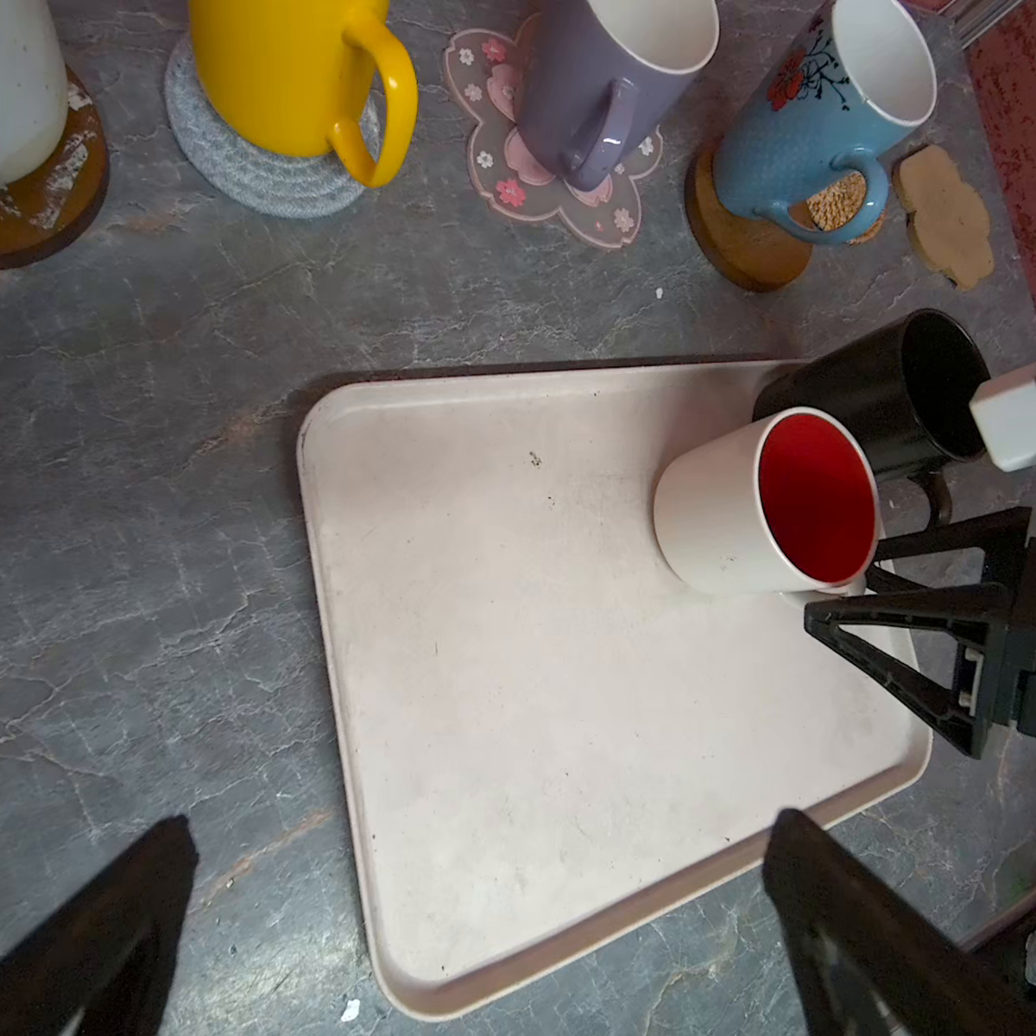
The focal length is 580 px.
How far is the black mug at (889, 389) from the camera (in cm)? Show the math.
Real size ≈ 8.3 cm
Edge pixels: (859, 444), (934, 309)
Size in pixels = √((934 - 859)² + (444 - 309)²) = 154 px
Distance = focal length × real size / size in pixels = 580 × 8.3 / 154 = 31.3 cm
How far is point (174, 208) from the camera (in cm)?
27.9
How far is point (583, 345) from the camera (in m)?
0.354
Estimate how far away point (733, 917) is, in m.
0.327
